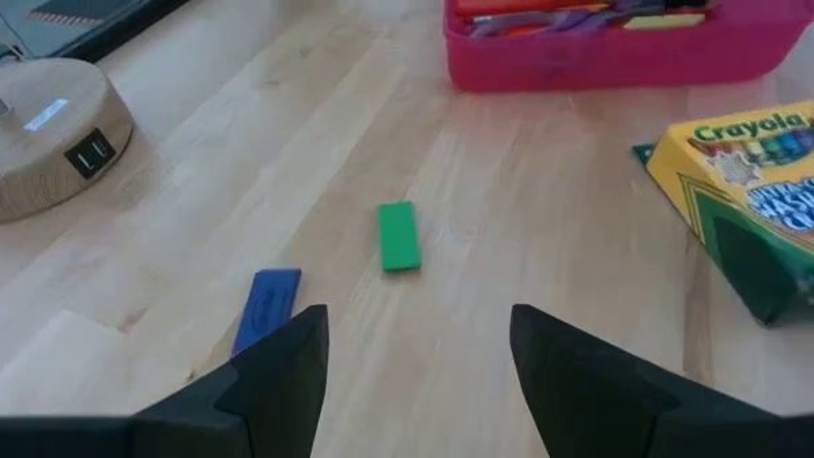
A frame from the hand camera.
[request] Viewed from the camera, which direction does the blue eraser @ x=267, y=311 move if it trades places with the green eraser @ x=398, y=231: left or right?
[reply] right
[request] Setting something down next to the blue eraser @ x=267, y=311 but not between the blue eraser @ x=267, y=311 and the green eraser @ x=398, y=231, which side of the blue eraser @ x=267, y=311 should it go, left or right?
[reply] left
